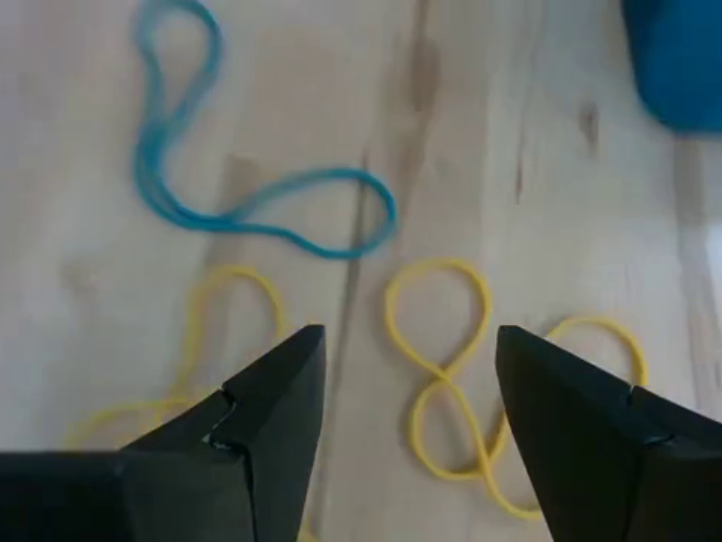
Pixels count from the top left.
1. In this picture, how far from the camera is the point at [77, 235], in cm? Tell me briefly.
The point at [77, 235] is at a depth of 14.6 centimetres.
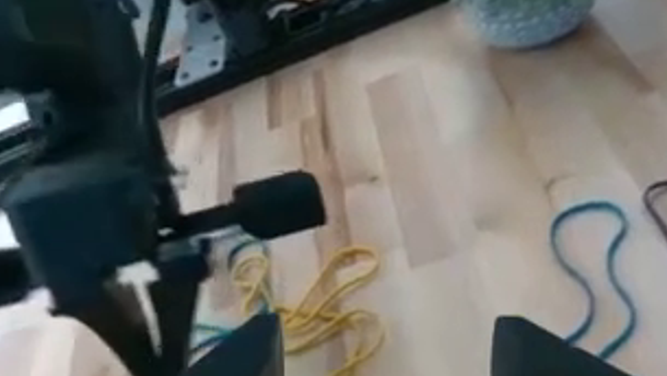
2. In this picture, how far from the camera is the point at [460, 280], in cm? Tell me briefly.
The point at [460, 280] is at a depth of 39.0 centimetres.
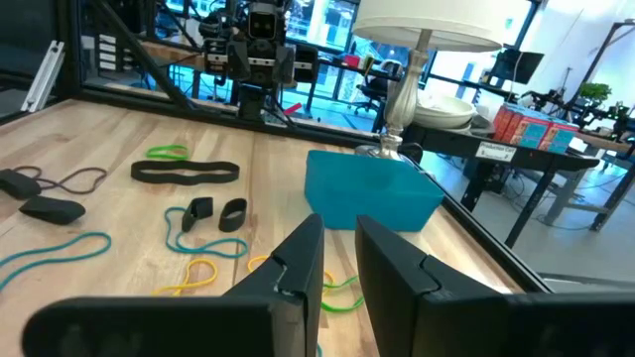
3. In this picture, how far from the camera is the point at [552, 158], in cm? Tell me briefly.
The point at [552, 158] is at a depth of 145.7 centimetres.
